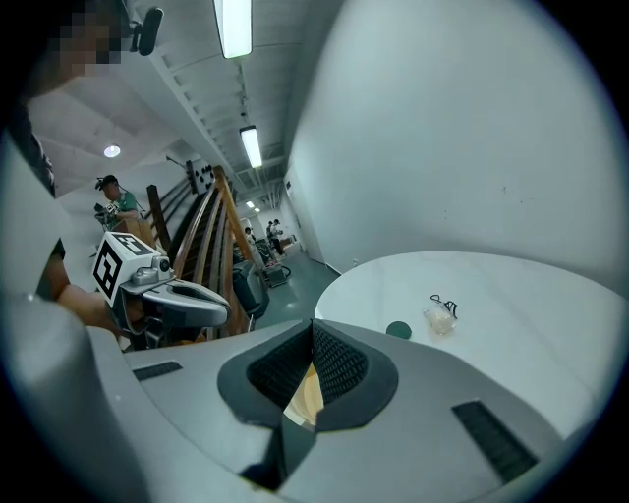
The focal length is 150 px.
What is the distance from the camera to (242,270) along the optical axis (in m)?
1.75

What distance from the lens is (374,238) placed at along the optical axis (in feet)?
3.49

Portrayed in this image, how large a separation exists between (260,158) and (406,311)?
2838 millimetres

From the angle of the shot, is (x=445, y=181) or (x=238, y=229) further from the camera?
(x=238, y=229)

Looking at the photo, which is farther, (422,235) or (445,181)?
(422,235)

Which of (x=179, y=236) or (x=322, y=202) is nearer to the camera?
(x=322, y=202)

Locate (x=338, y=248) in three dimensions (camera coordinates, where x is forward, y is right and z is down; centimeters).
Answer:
(185.7, 31.0, -1.9)

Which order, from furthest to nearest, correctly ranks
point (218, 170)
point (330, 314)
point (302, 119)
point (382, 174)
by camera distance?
point (218, 170) → point (302, 119) → point (382, 174) → point (330, 314)

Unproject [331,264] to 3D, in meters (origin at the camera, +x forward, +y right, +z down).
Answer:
(2.445, 0.293, 0.253)

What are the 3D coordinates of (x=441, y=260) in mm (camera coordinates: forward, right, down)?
(444, 467, 41)

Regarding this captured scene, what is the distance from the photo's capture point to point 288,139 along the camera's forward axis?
207.8 cm

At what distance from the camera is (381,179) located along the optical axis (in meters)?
0.77

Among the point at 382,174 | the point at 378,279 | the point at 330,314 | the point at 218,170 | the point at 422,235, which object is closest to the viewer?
the point at 330,314

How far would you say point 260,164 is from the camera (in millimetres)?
2472

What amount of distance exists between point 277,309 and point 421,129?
7.275 ft

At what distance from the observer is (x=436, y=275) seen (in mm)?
389

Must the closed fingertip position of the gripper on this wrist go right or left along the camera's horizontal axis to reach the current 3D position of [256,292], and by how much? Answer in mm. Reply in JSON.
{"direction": "left", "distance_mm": 788}

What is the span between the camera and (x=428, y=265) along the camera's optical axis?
454 mm

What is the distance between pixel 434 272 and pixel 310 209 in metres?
2.20

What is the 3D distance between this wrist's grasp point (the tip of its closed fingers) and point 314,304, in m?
1.84

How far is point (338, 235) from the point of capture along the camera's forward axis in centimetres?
170.8

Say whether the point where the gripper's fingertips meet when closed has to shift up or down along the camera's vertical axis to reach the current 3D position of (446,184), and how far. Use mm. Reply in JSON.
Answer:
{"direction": "up", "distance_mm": 309}

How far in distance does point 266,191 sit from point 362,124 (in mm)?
3621

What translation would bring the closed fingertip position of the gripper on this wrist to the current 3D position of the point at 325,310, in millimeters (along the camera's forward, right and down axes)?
(334, 43, 138)

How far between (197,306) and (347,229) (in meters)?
1.41

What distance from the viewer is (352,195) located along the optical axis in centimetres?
113.2

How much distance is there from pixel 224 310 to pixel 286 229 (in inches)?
168.76
